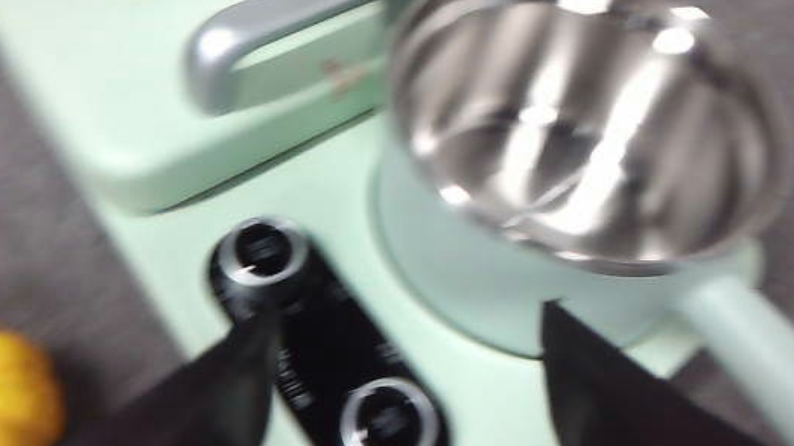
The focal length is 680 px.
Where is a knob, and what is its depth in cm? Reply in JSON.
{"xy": [388, 419], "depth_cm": 24.9}
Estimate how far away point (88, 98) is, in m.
0.30
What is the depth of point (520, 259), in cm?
23.2
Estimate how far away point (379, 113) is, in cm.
36.2
